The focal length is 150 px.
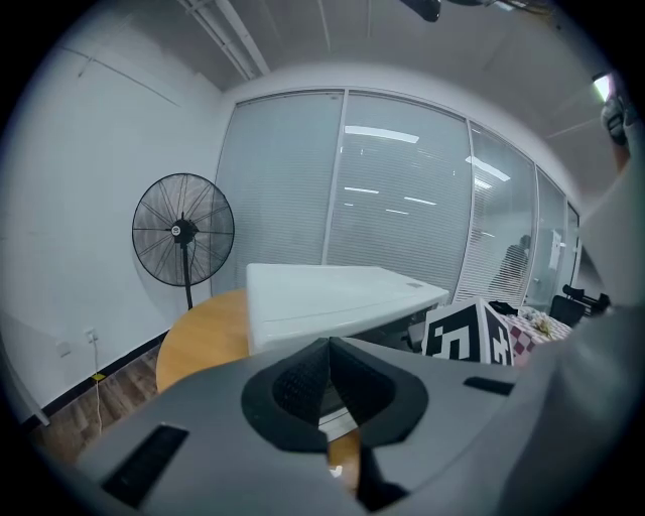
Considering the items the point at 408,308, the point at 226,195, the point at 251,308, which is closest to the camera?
the point at 251,308

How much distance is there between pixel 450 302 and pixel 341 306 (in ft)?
4.253

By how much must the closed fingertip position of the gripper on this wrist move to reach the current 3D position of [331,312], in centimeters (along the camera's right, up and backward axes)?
(-0.1, -0.7, -5.6)

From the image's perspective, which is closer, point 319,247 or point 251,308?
point 251,308

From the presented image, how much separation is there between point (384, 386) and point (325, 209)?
3.467 feet

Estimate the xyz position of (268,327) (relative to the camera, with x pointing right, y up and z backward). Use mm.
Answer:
(-49, -60, -123)

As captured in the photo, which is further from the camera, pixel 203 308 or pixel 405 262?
pixel 405 262

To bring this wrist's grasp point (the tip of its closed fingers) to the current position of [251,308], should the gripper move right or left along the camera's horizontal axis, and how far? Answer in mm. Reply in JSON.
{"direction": "left", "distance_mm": 88}

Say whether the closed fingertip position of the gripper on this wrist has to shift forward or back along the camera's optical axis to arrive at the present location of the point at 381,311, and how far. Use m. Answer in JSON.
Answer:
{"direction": "forward", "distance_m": 0.072}

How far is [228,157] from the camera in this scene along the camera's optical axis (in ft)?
3.536

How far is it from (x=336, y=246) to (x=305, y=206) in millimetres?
361

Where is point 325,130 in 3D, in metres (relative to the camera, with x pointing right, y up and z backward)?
(0.004, 0.971, -0.939)

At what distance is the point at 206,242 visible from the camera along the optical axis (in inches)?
39.38

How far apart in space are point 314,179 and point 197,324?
106.1 centimetres

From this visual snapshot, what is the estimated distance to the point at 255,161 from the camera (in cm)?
104.9

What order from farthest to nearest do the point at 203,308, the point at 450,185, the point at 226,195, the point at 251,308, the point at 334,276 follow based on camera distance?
the point at 226,195 → the point at 450,185 → the point at 203,308 → the point at 334,276 → the point at 251,308

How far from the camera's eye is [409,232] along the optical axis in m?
0.961

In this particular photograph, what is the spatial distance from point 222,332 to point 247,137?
1.479 meters

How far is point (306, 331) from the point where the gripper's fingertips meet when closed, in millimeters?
31

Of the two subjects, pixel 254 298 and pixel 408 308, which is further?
pixel 408 308

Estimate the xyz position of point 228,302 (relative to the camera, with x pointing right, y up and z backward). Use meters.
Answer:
(-0.430, -0.194, -0.600)

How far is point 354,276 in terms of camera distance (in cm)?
34.0

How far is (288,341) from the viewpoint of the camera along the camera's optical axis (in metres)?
0.116

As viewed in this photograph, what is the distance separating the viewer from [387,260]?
101.1 centimetres

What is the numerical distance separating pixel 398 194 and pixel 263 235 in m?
1.032

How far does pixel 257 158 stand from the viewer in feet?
3.423

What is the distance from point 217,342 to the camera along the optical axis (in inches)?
14.46
